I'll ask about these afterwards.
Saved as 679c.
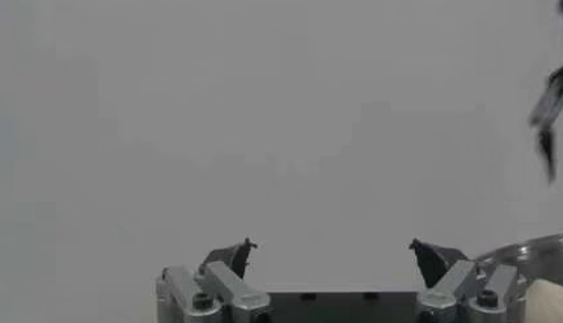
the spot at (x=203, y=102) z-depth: 58 centimeters
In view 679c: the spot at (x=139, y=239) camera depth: 59 centimeters
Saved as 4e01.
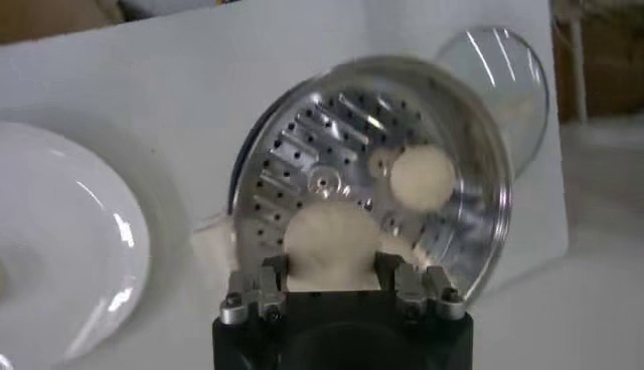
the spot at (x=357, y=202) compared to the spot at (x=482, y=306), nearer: the spot at (x=357, y=202)
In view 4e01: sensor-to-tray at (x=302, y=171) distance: 37 centimeters
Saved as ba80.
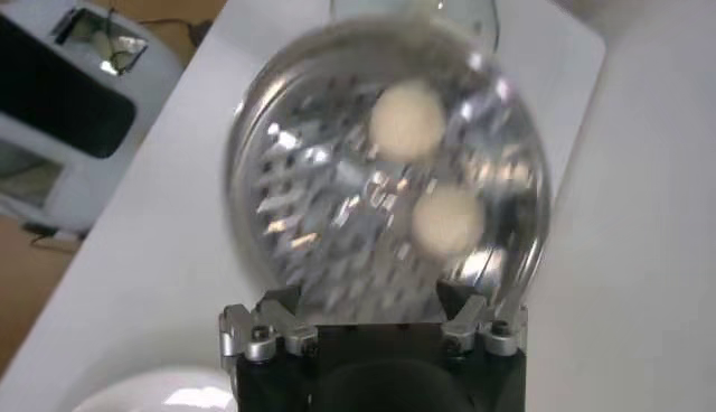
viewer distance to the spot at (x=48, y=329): 43 centimeters
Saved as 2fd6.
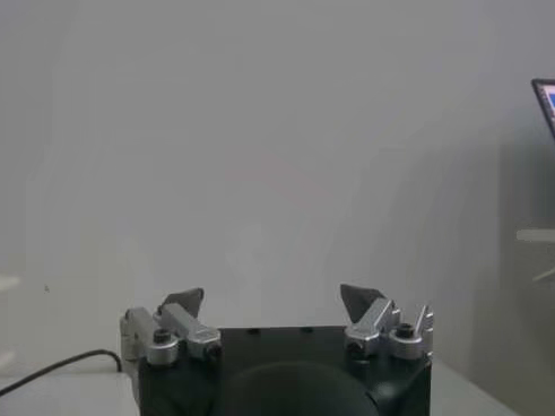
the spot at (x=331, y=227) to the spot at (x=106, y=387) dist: 41 centimeters
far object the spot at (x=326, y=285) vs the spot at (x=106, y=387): the spot at (x=326, y=285)
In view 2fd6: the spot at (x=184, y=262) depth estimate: 58 centimeters
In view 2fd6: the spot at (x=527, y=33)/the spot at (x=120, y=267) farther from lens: the spot at (x=527, y=33)
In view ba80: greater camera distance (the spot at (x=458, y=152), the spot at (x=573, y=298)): the spot at (x=573, y=298)
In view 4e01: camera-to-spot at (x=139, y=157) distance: 45 centimeters
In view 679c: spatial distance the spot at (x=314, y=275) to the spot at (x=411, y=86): 30 centimeters
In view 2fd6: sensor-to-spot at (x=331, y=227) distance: 63 centimeters
